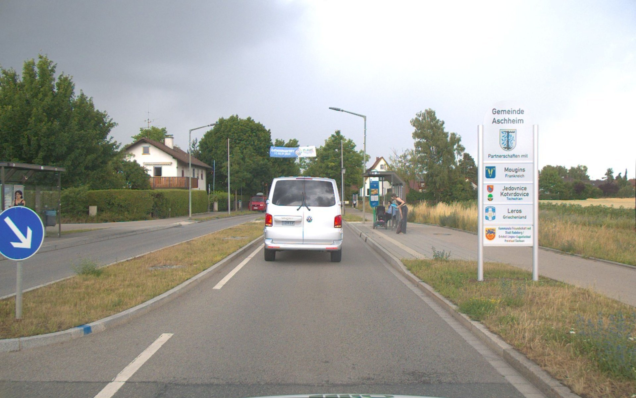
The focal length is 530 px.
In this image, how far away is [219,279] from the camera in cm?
983

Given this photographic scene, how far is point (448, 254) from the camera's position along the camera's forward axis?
1356 centimetres

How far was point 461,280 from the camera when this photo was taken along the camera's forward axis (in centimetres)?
849

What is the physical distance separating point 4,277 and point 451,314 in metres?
8.98

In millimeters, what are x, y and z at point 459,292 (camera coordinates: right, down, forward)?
(2010, 1356, 7898)

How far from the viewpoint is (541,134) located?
29.6ft

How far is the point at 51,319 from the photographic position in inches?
248

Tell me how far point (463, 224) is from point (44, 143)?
1856cm

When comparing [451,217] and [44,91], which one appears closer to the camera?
[44,91]

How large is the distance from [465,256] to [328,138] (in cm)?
5599

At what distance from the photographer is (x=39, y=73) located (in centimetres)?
2281

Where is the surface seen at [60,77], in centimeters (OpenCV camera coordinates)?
(-1117, -479, 2275)

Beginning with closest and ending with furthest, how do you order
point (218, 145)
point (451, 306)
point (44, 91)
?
point (451, 306)
point (44, 91)
point (218, 145)

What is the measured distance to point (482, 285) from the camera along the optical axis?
8.64 meters

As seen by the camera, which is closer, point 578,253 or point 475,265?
point 475,265

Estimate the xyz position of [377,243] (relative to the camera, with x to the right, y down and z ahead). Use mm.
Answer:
(1695, 1425, 16770)

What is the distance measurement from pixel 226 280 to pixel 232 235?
37.4 feet

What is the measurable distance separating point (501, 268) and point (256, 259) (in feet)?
19.2

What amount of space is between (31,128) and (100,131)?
335 centimetres

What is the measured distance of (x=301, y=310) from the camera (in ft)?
24.3

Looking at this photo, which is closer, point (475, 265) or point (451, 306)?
point (451, 306)

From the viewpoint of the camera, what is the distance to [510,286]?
8183mm

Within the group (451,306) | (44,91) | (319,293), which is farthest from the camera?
(44,91)
